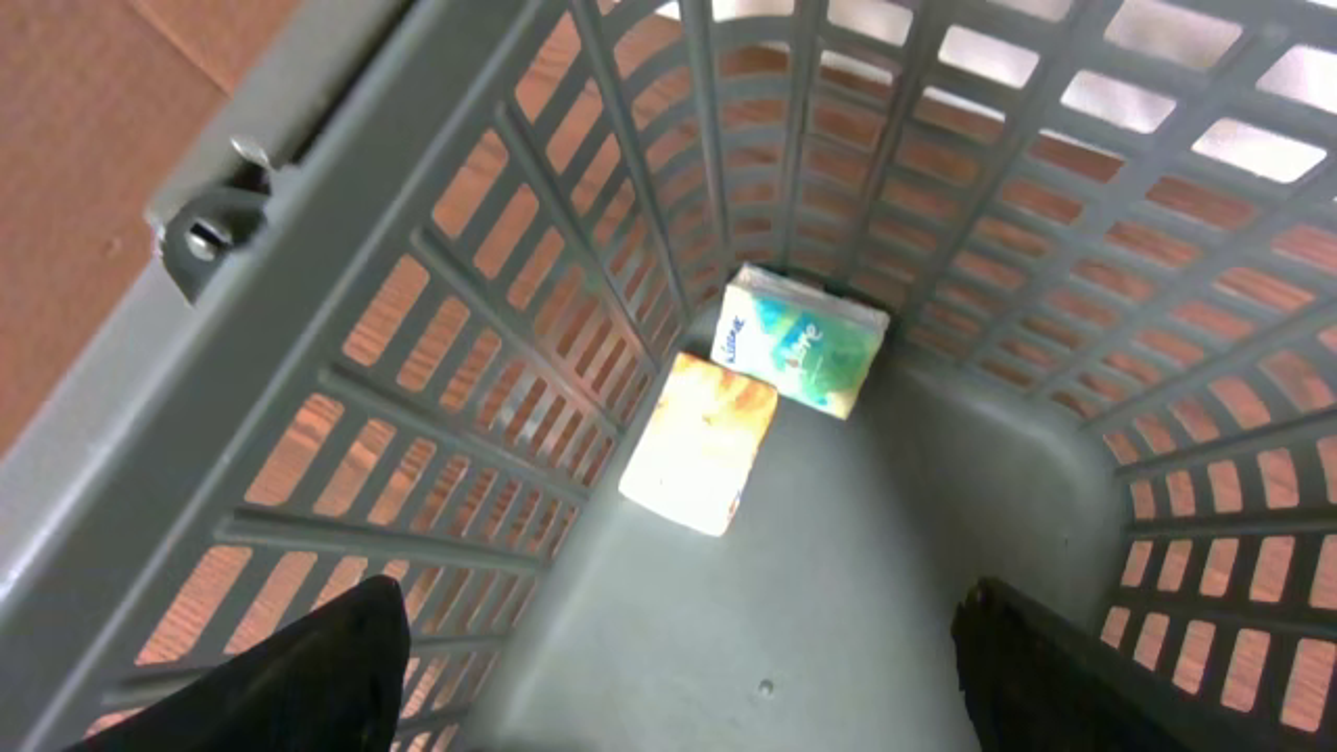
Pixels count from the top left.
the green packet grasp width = 2.0 inches.
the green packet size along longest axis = 2.8 inches.
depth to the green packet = 12.1 inches.
